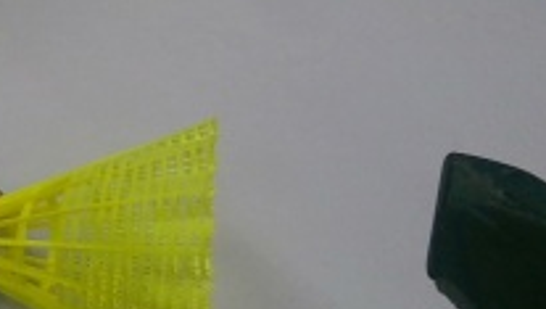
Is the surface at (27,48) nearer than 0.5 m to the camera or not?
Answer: yes
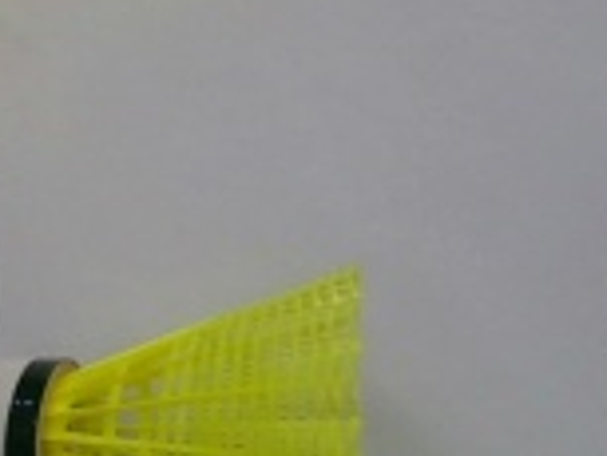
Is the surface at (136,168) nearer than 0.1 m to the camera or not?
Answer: no
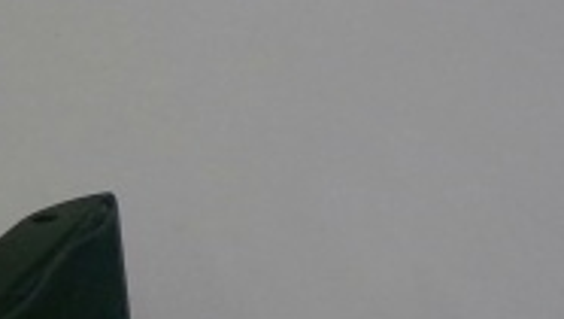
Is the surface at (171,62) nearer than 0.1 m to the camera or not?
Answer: no
